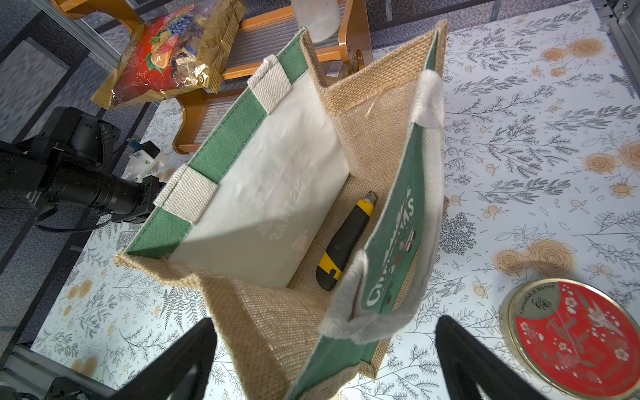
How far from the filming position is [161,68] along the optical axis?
0.373 meters

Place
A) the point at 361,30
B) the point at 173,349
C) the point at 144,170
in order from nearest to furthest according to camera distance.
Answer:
the point at 173,349, the point at 361,30, the point at 144,170

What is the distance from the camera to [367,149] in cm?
24.9

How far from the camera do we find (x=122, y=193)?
0.370 meters

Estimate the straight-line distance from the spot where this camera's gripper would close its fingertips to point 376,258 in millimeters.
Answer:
44

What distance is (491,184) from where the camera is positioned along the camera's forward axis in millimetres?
331

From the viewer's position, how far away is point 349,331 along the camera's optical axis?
9.9cm

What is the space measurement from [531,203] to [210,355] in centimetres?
39.7

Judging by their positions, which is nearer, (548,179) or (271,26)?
(548,179)

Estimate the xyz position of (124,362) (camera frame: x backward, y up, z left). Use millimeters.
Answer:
(-406, -272, 362)

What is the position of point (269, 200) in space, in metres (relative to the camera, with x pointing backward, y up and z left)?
(-0.264, 0.001, 0.063)

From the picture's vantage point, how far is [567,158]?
0.313m

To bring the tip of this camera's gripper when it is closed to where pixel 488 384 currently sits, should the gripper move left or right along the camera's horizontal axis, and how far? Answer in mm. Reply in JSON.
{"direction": "right", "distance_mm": 50}

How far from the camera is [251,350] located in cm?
11.5

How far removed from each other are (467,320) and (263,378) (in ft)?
0.897

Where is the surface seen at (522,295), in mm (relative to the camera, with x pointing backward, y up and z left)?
(-240, -94, -214)

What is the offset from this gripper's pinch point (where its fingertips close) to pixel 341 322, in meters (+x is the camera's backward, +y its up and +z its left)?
(0.000, 0.003, -0.007)

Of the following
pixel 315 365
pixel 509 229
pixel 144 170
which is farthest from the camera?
pixel 144 170

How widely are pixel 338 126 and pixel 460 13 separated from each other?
47.9 cm

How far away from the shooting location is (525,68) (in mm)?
385

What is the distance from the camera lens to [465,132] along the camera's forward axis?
1.231 ft

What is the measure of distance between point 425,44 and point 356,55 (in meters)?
0.237

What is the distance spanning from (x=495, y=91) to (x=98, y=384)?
0.858 meters

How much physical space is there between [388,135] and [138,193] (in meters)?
0.428

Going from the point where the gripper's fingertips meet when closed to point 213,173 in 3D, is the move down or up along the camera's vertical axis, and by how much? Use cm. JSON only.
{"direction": "up", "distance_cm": 7.5}

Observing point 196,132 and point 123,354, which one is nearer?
point 123,354
